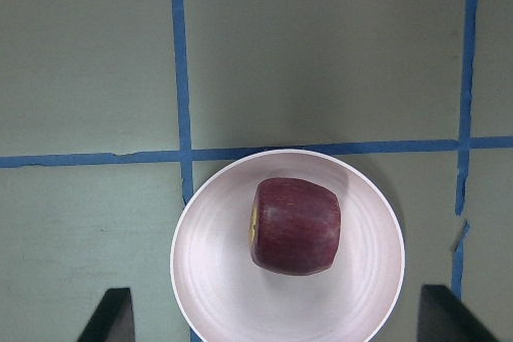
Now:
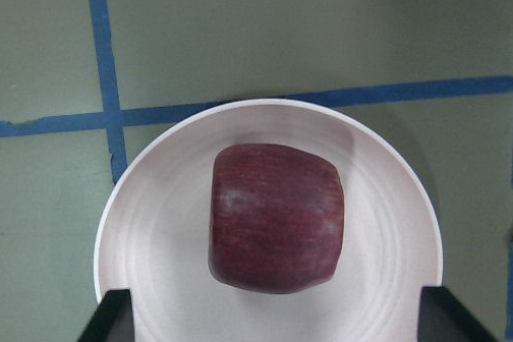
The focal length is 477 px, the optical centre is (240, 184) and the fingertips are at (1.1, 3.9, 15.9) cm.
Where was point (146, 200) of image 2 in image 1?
[205, 211]
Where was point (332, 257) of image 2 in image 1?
[332, 252]
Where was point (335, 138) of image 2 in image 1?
[336, 176]
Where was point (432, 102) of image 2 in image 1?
[401, 155]
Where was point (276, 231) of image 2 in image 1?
[298, 234]
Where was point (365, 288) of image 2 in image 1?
[352, 278]
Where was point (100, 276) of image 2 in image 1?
[174, 261]
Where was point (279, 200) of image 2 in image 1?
[300, 215]
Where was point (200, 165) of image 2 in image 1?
[243, 189]
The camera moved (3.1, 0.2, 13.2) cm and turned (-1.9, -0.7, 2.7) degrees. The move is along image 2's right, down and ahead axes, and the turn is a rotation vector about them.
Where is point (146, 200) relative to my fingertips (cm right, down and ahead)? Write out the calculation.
Same point in image 1: (205, 211)
Lens distortion: small
Without the rotation = (205, 211) rotated by (1.9, 0.7, -2.7) degrees = (212, 197)
Disparity in x = 212 - 146 = 66 px
Pixels from centre = 212 - 240 = -28 px
Depth = (focal length * move right - pixels from centre * move ahead) / disparity = (477 * 3.1 - (-28) * 13.2) / 66 = (1478.7 - (-369.6)) / 66 = 1848.3 / 66 = 28.0 cm
Right of the camera = (x - centre x) * depth / focal length = (146 - 240) * 28.0 / 477 = -5.5 cm
Down from the camera = (y - centre y) * depth / focal length = (200 - 184) * 28.0 / 477 = 0.9 cm
From the fingertips = (right, down, depth) - fingertips = (-5.5, 0.9, 28.0) - (1.1, 3.9, 15.9) = (-6.6, -3.0, 12.1) cm
Between the fingers? no
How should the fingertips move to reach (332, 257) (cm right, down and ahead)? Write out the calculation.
Same point in image 1: (332, 252)
Lens distortion: small
Without the rotation = (332, 252) rotated by (1.9, 0.7, -2.7) degrees = (340, 232)
Disparity in y = 232 - 257 = -25 px
Pixels from centre = 232 - 184 = 48 px
Depth = (focal length * move down - pixels from centre * move ahead) / disparity = (477 * 0.2 - 48 * 13.2) / (-25) = (95.4 - 633.6) / (-25) = -538.2 / (-25) = 21.5 cm
Right of the camera = (x - centre x) * depth / focal length = (332 - 240) * 21.5 / 477 = 4.1 cm
Down from the camera = (y - centre y) * depth / focal length = (257 - 184) * 21.5 / 477 = 3.3 cm
From the fingertips = (right, down, depth) - fingertips = (4.1, 3.3, 21.5) - (1.1, 3.9, 15.9) = (3.0, -0.6, 5.6) cm
Between the fingers? no
